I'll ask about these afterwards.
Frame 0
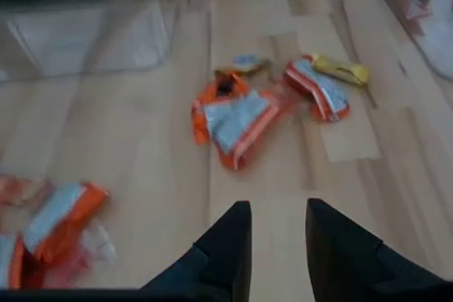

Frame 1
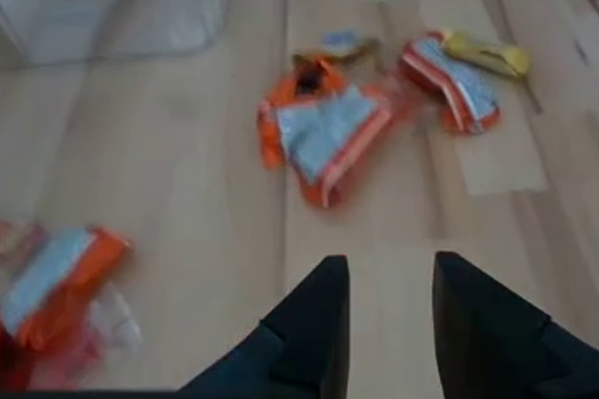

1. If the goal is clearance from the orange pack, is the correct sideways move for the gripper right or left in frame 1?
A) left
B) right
B
